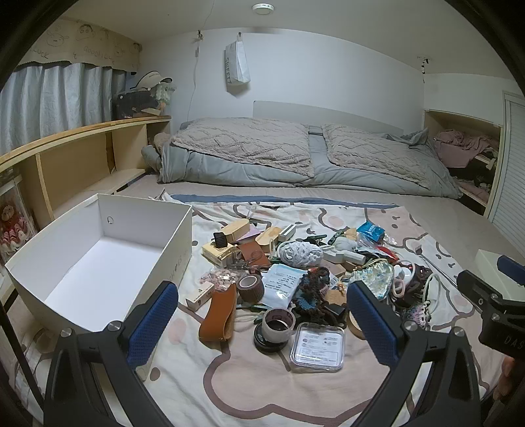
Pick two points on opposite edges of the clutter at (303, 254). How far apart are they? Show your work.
Actual size ~ 8.9 cm
Endpoints: (277, 253), (323, 256)
Apparent size = sqrt((323 - 277)**2 + (256 - 253)**2) = 46 px
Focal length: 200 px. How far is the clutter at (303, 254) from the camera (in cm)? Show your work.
Depth = focal length * actual size / apparent size = 200 * 8.9 / 46 = 38.7 cm
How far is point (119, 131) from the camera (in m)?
0.785
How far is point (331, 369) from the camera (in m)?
0.203
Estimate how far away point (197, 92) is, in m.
1.012
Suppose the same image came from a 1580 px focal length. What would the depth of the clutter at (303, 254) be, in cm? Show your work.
Depth = focal length * actual size / apparent size = 1580 * 8.9 / 46 = 305.7 cm
